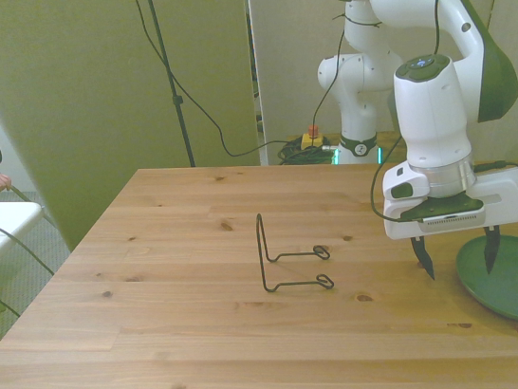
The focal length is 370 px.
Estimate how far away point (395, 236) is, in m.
0.586
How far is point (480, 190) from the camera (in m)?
0.517
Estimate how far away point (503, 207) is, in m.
0.522
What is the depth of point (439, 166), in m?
0.492
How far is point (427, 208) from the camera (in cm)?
55.2
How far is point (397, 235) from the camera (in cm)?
58.4
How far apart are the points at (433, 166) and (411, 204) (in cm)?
7.8
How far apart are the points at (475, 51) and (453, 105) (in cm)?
14.6
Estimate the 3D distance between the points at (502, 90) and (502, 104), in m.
0.021
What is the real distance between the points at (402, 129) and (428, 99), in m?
0.058
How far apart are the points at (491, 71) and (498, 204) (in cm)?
18.3
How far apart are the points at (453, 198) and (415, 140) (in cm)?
10.4
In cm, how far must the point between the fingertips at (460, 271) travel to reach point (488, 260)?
5.1
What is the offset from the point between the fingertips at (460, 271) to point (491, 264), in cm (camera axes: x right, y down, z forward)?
3.5, -1.9, -3.3
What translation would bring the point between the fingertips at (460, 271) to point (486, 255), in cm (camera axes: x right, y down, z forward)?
2.3, -3.3, -3.8
